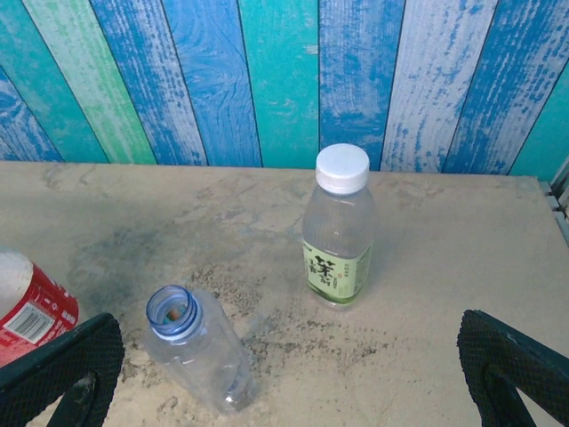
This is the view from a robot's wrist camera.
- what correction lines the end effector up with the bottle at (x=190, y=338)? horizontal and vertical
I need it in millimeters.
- Left: 62 mm, down: 101 mm.
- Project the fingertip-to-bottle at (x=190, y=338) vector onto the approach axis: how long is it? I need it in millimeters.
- 88 mm.
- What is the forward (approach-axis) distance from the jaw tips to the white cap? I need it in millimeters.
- 176 mm.
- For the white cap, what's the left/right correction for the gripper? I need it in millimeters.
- Right: 39 mm.
